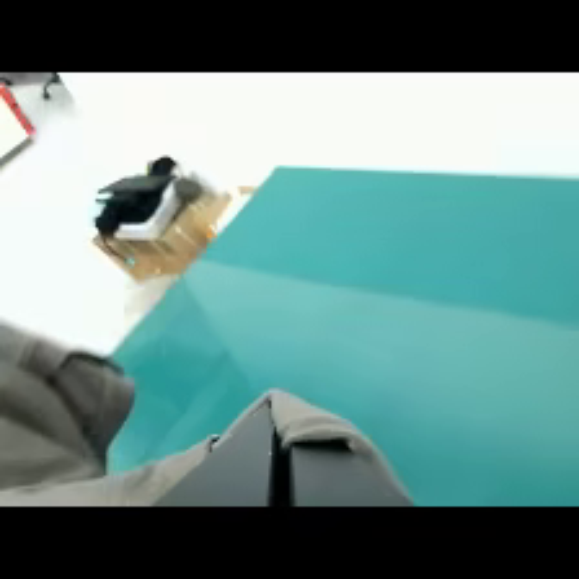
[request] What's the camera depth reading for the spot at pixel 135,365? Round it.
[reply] 94 cm
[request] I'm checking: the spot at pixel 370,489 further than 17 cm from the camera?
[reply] No
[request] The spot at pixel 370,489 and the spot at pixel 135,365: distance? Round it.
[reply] 83 cm
